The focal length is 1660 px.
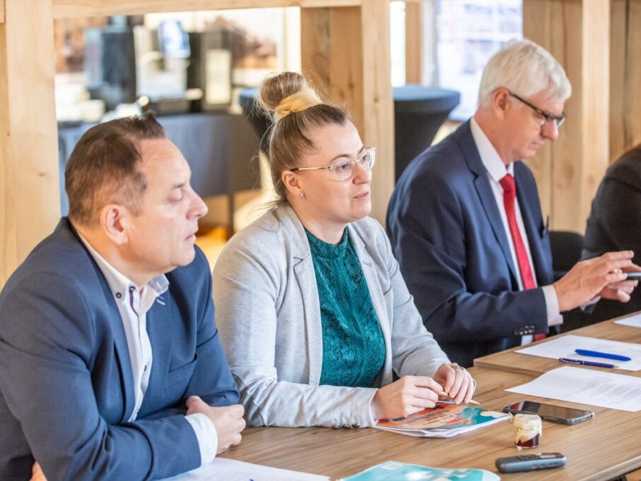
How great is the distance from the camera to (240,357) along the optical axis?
11.5ft

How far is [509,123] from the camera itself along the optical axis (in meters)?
5.08

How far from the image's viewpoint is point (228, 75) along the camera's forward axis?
12.5 m

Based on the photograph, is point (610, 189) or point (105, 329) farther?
point (610, 189)

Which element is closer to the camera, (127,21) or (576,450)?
(576,450)

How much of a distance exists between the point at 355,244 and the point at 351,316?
214 millimetres

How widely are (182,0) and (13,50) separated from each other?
2.42 ft

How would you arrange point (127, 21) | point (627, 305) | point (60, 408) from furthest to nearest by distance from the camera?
point (127, 21) > point (627, 305) > point (60, 408)

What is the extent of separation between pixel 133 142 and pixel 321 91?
1.47m

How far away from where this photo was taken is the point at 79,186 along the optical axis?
113 inches

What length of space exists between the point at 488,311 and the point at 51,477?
224 cm

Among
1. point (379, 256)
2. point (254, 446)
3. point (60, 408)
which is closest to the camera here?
point (60, 408)

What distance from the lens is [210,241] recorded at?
11.9m

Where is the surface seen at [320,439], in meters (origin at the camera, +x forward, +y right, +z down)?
(3.22, 0.00, 0.39)

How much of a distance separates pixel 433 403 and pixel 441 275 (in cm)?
139

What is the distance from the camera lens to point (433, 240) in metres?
4.83

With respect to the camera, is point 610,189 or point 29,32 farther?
point 610,189

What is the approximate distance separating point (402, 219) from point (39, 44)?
1.51 metres

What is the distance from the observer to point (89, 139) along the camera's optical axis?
289 cm

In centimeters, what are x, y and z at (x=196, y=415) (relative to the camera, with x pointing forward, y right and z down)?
(300, -22, 32)

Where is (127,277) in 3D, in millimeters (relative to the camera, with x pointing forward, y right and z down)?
(2965, -345, 66)

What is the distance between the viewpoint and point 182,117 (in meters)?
11.2

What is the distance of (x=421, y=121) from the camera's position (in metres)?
6.88
